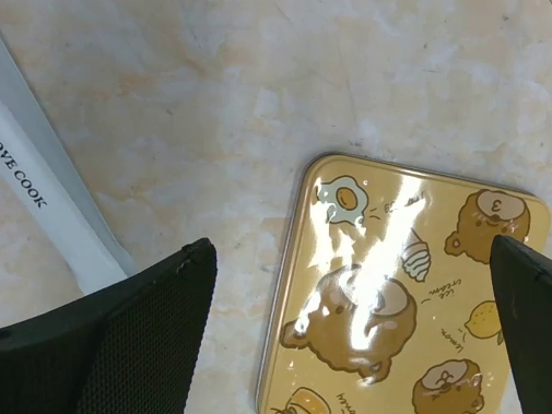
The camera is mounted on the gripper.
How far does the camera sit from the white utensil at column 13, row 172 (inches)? 9.2 inches.
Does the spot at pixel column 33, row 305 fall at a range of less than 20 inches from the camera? Yes.
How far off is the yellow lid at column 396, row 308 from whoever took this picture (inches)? 12.0 inches.
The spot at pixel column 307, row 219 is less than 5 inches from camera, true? No.
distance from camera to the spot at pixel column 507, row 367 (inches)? 13.0 inches.
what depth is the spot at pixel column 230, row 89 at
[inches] 10.8 inches.
